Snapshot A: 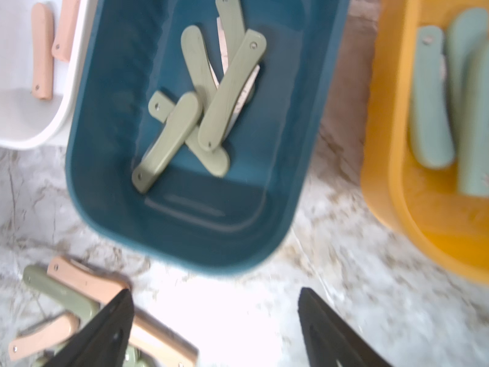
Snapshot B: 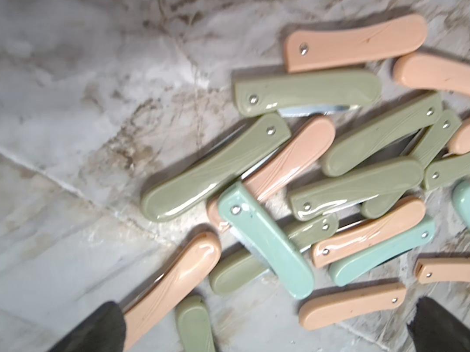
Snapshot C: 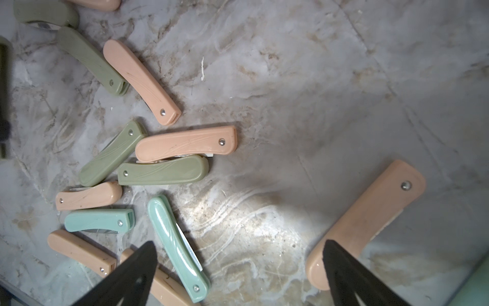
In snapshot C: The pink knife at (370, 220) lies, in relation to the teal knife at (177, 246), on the right side of it in the image.
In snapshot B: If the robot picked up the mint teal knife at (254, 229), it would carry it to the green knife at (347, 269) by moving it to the right in the frame.
